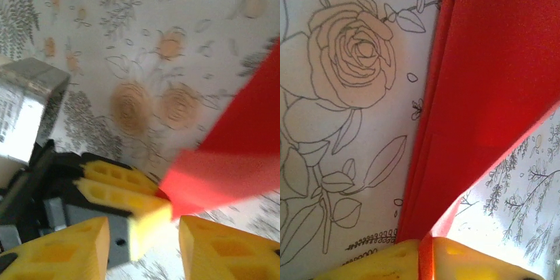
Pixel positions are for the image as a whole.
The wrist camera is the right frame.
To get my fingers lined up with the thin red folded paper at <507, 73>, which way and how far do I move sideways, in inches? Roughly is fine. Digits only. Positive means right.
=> +1
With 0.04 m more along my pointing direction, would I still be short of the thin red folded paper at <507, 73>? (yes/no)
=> No
